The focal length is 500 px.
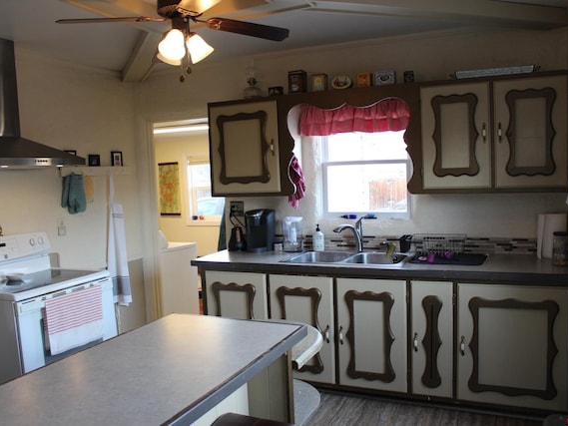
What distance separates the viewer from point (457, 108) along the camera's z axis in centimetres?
301

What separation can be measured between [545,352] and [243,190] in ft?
7.20

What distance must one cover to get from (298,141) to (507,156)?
1498 millimetres

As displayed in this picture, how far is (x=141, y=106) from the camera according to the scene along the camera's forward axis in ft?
14.3

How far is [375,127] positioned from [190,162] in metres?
4.39

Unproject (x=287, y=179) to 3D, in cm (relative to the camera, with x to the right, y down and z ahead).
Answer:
(3, -24, 355)

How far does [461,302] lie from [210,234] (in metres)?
4.98

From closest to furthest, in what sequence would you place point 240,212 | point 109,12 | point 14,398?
1. point 14,398
2. point 109,12
3. point 240,212

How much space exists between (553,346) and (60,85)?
373cm

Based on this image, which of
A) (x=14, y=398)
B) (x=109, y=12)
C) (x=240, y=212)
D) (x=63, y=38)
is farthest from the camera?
(x=240, y=212)

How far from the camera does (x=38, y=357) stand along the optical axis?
292 cm

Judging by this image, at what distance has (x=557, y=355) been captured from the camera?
2677mm

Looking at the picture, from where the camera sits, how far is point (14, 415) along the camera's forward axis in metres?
1.18

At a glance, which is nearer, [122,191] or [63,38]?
[63,38]

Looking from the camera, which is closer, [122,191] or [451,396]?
[451,396]

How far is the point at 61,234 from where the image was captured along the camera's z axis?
3741 millimetres

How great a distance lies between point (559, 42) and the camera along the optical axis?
3059 mm

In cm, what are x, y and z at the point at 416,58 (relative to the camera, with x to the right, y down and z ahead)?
(91, -106, 341)

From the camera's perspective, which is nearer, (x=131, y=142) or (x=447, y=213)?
(x=447, y=213)

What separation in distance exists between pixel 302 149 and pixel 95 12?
5.61 ft

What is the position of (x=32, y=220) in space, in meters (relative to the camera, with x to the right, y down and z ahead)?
(-1.78, 0.06, 3.52)

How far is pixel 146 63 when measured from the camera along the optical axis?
13.0 feet

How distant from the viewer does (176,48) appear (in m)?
2.06
